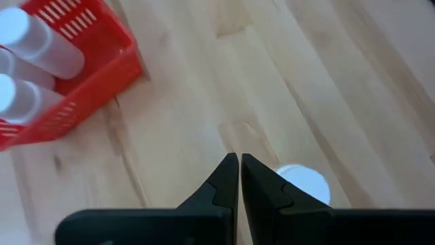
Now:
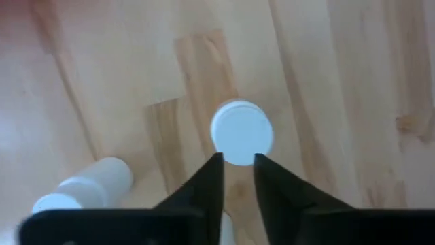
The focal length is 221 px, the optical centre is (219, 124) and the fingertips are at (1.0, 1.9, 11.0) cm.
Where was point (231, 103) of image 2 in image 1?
[279, 169]
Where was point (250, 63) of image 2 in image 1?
[282, 131]
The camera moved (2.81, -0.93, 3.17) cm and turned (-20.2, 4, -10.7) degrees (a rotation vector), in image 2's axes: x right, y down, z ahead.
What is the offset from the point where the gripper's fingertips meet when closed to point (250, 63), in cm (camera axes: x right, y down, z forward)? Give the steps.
Match in image 1: (282, 131)
Lens distortion: small
With the camera's turn undone = (282, 131) rotated by (20.2, -4, 10.7) degrees = (273, 62)
Disparity in x = 273 − 250 = 23 px
Pixels from centre = 273 − 219 = 54 px
Depth = (focal length × move right − pixels from centre × move ahead) ÷ disparity = (221 × 2.81 − 54 × 3.17) ÷ 23 = (621.01 − 171.18) ÷ 23 = 449.83 ÷ 23 = 19.6 cm
Right of the camera = (x − centre x) × depth ÷ focal length = (250 − 219) × 19.6 ÷ 221 = 2.7 cm
Down from the camera = (y − centre y) × depth ÷ focal length = (63 − 124) × 19.6 ÷ 221 = -5.4 cm
From the fingertips = (right, down, depth) − fingertips = (2.7, -5.4, 19.6) − (1.0, 1.9, 11.0) = (1.7, -7.3, 8.6) cm
Between the fingers? no
